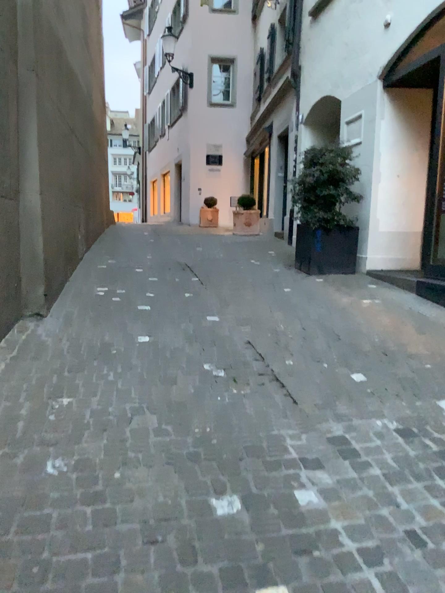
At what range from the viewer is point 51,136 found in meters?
4.25

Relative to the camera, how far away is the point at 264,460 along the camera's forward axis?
2.15 metres

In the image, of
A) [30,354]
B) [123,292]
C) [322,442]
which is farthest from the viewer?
[123,292]

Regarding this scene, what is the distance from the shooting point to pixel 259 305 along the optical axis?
4.68m

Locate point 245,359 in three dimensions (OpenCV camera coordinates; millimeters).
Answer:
(165, 472, 3354)

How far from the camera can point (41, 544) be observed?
1.58 metres

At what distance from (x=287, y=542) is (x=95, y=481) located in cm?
76

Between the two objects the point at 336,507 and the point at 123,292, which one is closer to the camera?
the point at 336,507

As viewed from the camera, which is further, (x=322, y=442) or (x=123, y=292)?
(x=123, y=292)

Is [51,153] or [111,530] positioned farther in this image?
[51,153]

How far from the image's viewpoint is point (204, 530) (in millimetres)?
1702

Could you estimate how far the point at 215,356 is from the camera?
3.36 metres

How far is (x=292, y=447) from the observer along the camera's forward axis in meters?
2.28

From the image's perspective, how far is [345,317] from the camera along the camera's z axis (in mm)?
4289

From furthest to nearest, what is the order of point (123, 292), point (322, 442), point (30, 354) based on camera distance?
point (123, 292), point (30, 354), point (322, 442)

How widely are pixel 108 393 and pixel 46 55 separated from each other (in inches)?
117

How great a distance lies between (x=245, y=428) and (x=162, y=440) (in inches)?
16.9

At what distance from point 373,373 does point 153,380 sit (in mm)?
1393

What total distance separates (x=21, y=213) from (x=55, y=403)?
5.62 feet

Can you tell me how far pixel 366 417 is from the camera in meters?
2.58

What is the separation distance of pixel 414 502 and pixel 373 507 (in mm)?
181

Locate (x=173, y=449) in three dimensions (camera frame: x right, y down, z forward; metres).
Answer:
(-0.21, 0.71, 2.17)

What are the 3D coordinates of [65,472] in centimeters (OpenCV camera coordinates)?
(-62, 72, 194)
